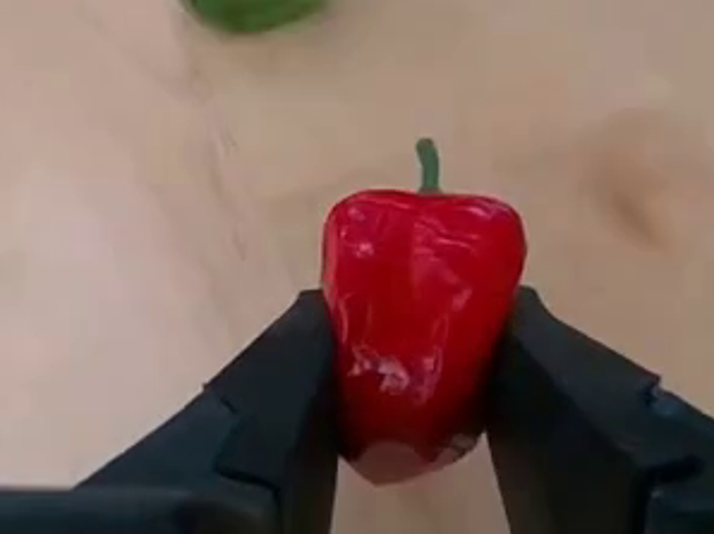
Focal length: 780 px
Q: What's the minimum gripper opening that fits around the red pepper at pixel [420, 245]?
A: ~21 millimeters.
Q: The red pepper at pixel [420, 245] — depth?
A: ~87 millimeters.
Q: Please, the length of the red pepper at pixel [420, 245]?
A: ~34 millimeters.
